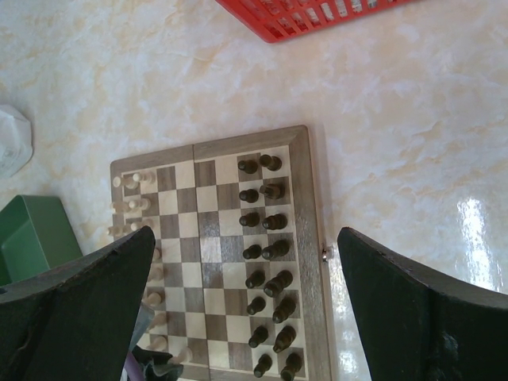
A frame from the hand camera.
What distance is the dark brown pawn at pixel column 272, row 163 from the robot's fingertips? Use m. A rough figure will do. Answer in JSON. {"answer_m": 0.19}
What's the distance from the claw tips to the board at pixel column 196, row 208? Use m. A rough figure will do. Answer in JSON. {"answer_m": 0.24}
